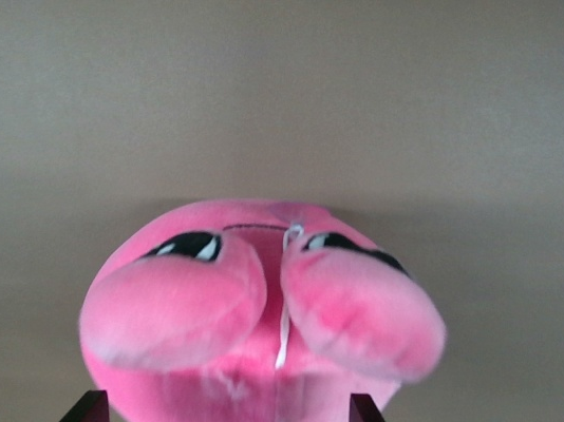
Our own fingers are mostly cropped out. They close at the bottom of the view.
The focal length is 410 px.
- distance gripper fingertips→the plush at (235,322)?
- approximately 3.8 cm
